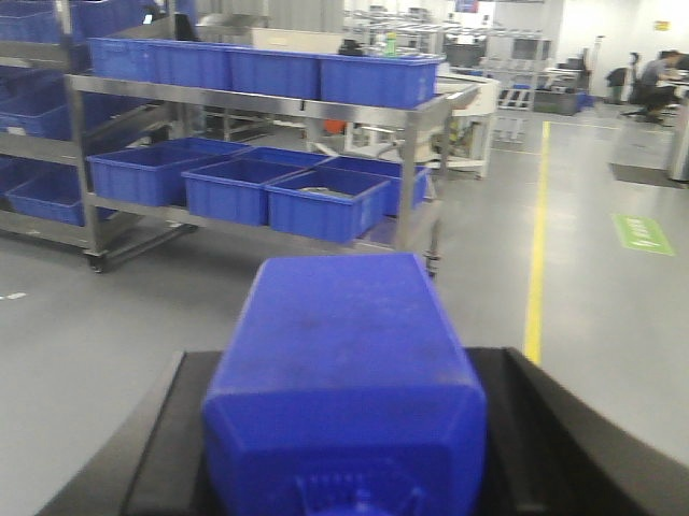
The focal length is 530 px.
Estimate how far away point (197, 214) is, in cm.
209.8
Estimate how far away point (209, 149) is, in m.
2.62
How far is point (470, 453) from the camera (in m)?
0.07
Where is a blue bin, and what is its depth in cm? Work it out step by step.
Pixel: (346, 402)
Edges: (210, 384), (480, 384)
Apparent size = 480 - 210 = 270 px
True size ≈ 3.9 cm
Depth = focal length × true size / apparent size = 530 × 3.9 / 270 = 7.7 cm
